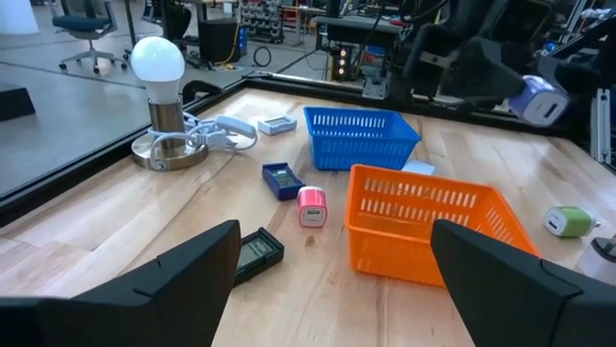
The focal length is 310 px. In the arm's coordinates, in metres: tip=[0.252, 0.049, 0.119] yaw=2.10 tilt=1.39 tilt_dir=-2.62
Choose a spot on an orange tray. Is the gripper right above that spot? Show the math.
Orange tray: pixel (397, 202)
Where the gripper would land: below the image
Gap right in the image ≈ 0.087 m
Gap up in the image ≈ 0.185 m
Image right, in the arm's axes = (cos(yaw), sin(yaw)) = (cos(2.10), sin(2.10)) = (-0.505, 0.863)
Image up, in the arm's axes = (-sin(yaw), cos(yaw)) = (-0.863, -0.505)
Move = gap right × image right + gap up × image up = 0.087 × (-0.505, 0.863) + 0.185 × (-0.863, -0.505) = (-0.204, -0.018) m
Goal = tip + move = (0.252, 0.049) + (-0.204, -0.018) = (0.048, 0.031) m
Length of the move = √((-0.204)² + (-0.018)²) = 0.205 m
Lined up (within 0.02 m)? 0.205 ≥ 0.02, so no
